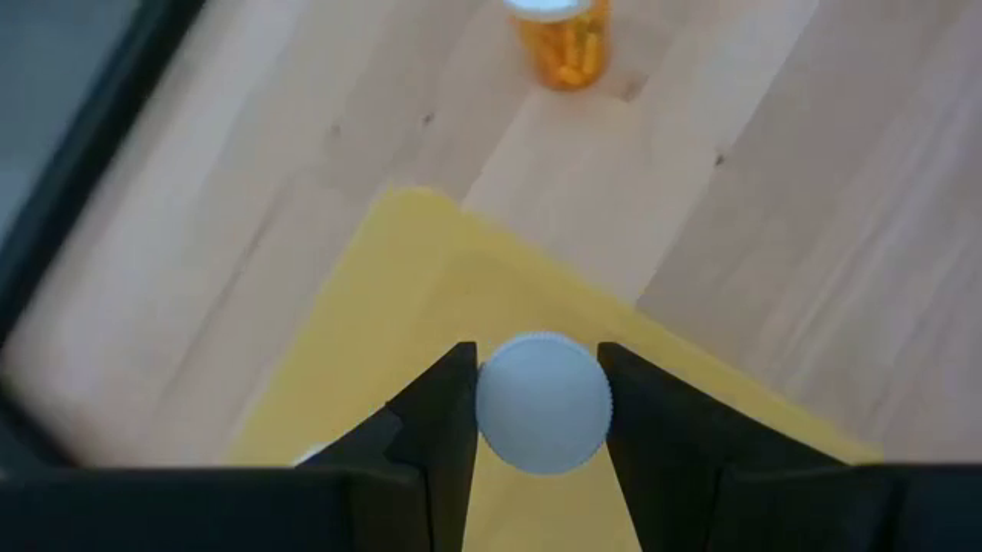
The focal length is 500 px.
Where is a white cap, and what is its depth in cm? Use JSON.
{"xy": [540, 402], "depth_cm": 9.1}
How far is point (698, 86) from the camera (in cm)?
21.9
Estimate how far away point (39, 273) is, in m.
0.29
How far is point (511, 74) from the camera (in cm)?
24.1
